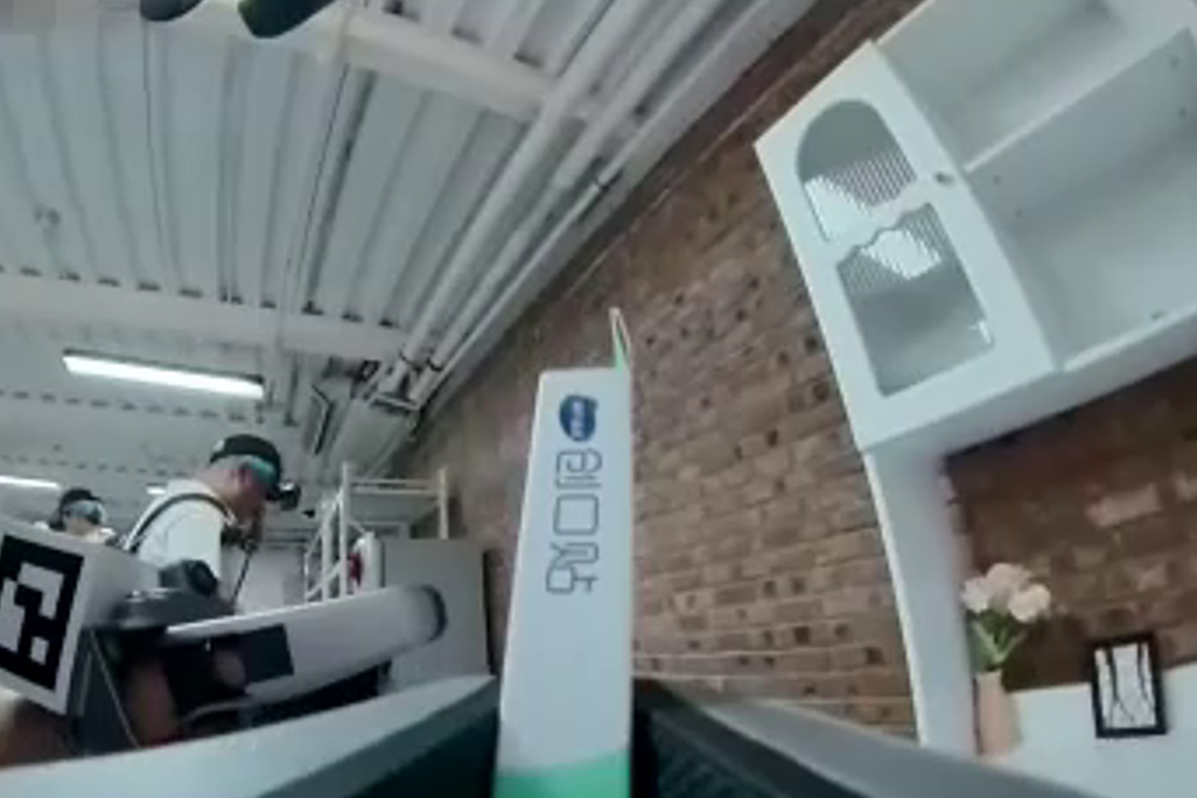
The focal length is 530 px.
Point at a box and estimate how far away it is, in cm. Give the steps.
Location: (568, 642)
Opposite edges: (510, 614), (632, 616)
Span in pixels = √((632 − 510)² + (616 − 614)²) = 122 px
Physical span ≈ 2.4 cm
Distance from the camera = focal length × physical span ÷ span in pixels = 530 × 2.4 ÷ 122 = 10.4 cm
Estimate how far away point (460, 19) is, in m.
1.574
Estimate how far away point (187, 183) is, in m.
1.959
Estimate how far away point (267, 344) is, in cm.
287.3
